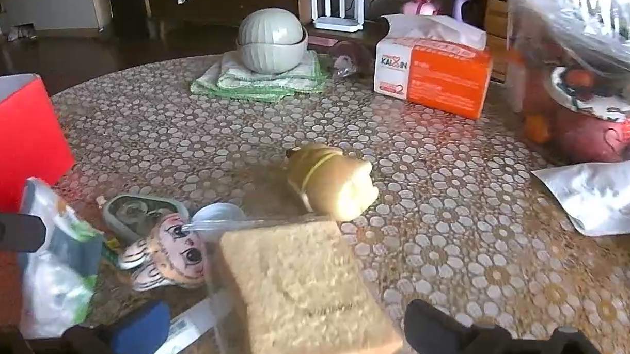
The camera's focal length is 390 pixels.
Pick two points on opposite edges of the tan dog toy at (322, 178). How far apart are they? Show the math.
Actual size ≈ 6.8 cm
Opposite edges: (287, 166), (376, 198)
Size in pixels = √((376 - 287)² + (198 - 166)²) = 95 px
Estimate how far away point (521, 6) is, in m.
0.271
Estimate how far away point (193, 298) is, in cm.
23.3
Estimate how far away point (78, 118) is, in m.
0.444
